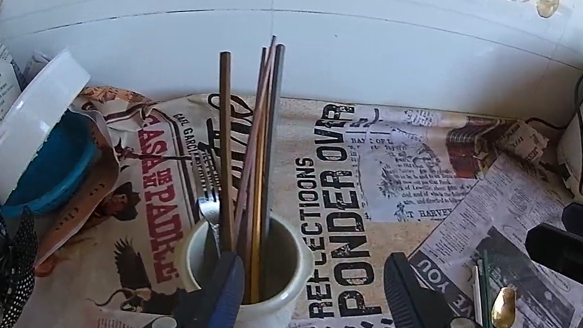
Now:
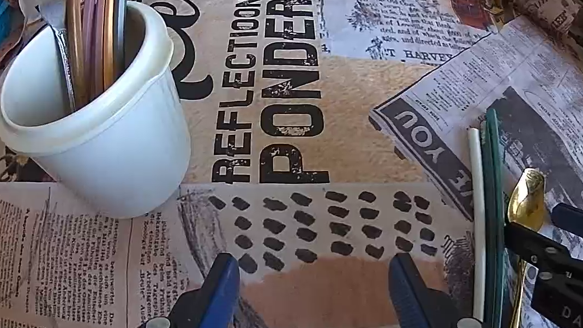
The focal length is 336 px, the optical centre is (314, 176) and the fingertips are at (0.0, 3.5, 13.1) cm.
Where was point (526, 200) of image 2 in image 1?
[503, 307]
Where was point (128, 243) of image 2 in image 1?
out of view
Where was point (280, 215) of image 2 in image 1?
out of view
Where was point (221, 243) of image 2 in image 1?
out of view
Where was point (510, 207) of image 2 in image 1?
[491, 314]
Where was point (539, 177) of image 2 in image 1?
[511, 291]
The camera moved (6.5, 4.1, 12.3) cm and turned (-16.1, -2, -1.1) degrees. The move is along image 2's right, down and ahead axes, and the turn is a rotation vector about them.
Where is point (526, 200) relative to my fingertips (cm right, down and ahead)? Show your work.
Same point in image 1: (503, 307)
Lens distortion: too large to triangulate
Depth ≈ 19.5 cm
Right of the camera ≈ 14.4 cm
Down from the camera ≈ 1.6 cm
From the fingertips = (right, down, depth) − fingertips = (14.4, 1.6, 19.5) − (0.0, 3.5, 13.1) = (14.4, -1.9, 6.4) cm
Would the fingertips close on that exact spot? no
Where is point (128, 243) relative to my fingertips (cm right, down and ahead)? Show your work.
Same point in image 1: out of view, so can't triangulate
Depth ≈ 16.9 cm
Right of the camera ≈ -10.7 cm
Down from the camera ≈ 3.9 cm
From the fingertips = (right, down, depth) − fingertips = (-10.7, 3.9, 16.9) − (0.0, 3.5, 13.1) = (-10.7, 0.4, 3.8) cm
Would the fingertips close on that exact spot? no
